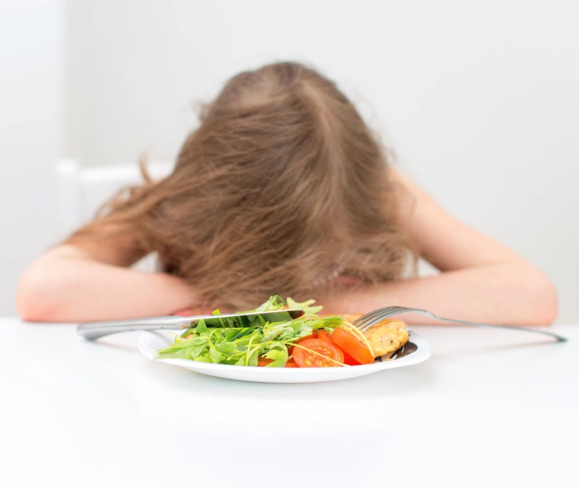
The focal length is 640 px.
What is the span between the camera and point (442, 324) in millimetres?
1065

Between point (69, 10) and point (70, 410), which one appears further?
point (69, 10)

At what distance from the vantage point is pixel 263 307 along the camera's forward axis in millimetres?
709

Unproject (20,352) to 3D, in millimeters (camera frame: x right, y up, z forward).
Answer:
(-348, -140, 821)

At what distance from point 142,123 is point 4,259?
93cm

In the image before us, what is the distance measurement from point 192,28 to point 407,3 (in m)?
1.00

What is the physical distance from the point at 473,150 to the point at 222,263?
6.97 feet

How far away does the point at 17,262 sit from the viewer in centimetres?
267

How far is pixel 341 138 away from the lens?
1.22 m

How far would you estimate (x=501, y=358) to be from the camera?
2.70 feet

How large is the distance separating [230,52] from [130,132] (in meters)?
0.63

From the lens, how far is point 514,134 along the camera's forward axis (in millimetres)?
2908

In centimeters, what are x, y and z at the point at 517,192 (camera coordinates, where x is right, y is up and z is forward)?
(106, 24, 295)

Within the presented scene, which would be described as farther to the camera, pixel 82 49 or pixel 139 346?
pixel 82 49

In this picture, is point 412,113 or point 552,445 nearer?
point 552,445

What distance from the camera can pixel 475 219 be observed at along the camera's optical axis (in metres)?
3.00

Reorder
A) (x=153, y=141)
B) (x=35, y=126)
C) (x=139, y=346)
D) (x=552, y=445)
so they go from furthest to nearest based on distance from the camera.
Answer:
(x=153, y=141), (x=35, y=126), (x=139, y=346), (x=552, y=445)

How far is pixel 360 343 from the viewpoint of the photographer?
0.65 m

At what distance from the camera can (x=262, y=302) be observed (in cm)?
104

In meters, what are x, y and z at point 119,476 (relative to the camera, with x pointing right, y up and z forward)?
(-0.12, -0.17, 0.46)

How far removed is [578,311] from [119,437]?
289 cm

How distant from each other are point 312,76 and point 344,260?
0.42m

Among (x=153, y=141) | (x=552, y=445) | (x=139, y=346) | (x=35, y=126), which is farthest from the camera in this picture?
(x=153, y=141)
